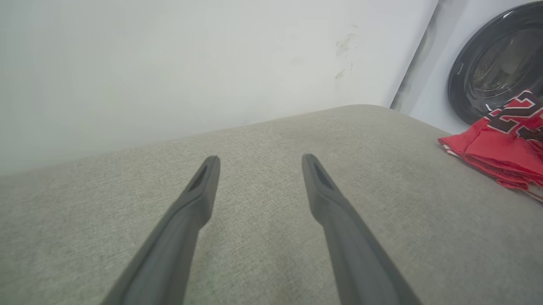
The range from the camera to the garment at pixel x=496, y=157 is 279 millimeters.
Relative to the camera, the washing machine at pixel x=500, y=63 sits at a depth of 739 millimeters.
From the viewpoint of this photo, the point at x=225, y=48 is 435 millimeters away.
Given the point at x=287, y=180 and the point at x=104, y=143, the farther one from the lens is the point at x=104, y=143.
The camera depth at the point at x=354, y=133 is 346 millimeters.
